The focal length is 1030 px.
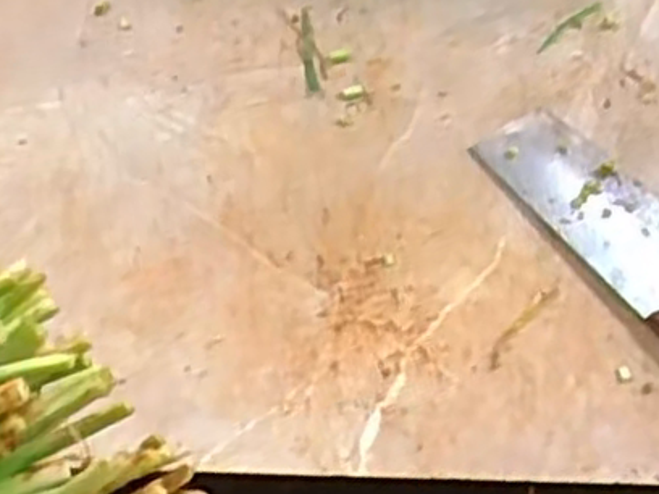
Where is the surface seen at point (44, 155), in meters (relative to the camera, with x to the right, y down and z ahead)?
(-0.187, -0.060, 0.680)

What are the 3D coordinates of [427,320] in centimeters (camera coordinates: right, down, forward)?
(5.9, 4.5, 62.8)

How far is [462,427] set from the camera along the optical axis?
0.595 metres

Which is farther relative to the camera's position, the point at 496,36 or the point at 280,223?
the point at 496,36

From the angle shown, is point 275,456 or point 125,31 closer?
point 275,456

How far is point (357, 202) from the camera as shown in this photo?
0.671 meters

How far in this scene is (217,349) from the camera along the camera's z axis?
0.609m

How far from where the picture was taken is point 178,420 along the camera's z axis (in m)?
0.588

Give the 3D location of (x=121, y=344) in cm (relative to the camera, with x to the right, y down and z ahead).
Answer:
(-12.3, 5.8, 61.5)

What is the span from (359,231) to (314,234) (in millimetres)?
29

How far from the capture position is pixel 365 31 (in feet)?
2.451

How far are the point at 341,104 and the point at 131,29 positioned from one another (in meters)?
0.162

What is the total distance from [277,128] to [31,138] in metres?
0.163

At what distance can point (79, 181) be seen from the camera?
670 millimetres

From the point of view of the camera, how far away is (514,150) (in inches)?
27.19

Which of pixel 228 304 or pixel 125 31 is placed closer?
pixel 228 304

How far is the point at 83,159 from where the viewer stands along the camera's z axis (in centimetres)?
67.8

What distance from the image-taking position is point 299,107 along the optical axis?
27.88 inches

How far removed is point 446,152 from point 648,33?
18.9cm

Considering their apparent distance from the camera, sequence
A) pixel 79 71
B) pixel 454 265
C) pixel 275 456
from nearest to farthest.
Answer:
pixel 275 456 < pixel 454 265 < pixel 79 71

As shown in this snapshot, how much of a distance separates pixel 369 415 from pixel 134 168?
226 mm

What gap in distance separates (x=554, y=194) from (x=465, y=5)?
0.568 feet

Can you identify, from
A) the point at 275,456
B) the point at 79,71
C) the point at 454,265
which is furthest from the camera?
the point at 79,71
